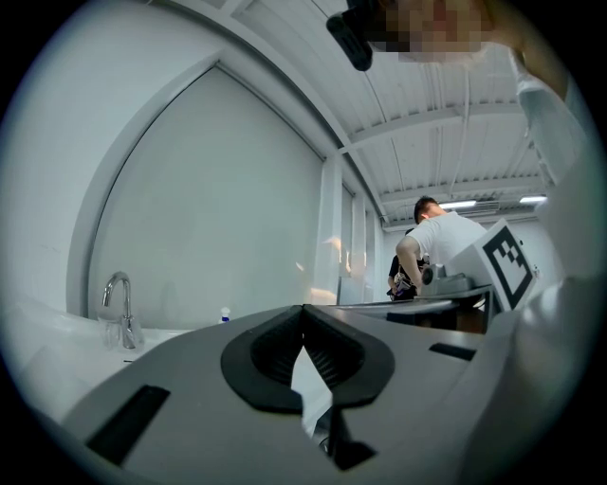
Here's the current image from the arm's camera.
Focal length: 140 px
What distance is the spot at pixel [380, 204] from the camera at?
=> About 2.518 metres.
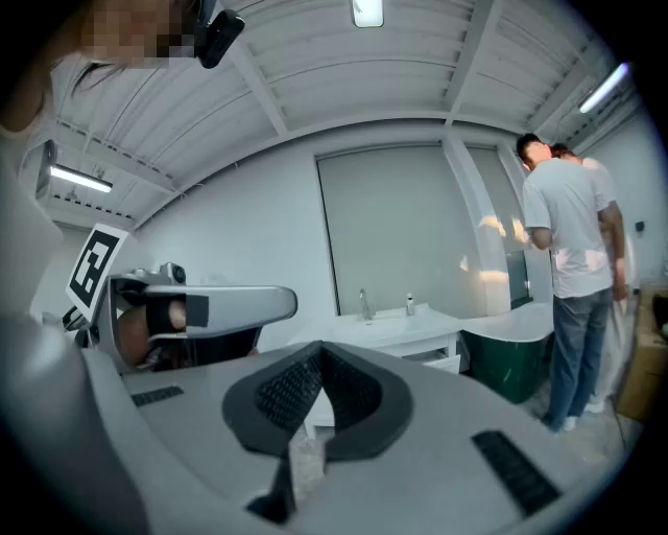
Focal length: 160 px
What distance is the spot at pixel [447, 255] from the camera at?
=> About 1.245 metres.
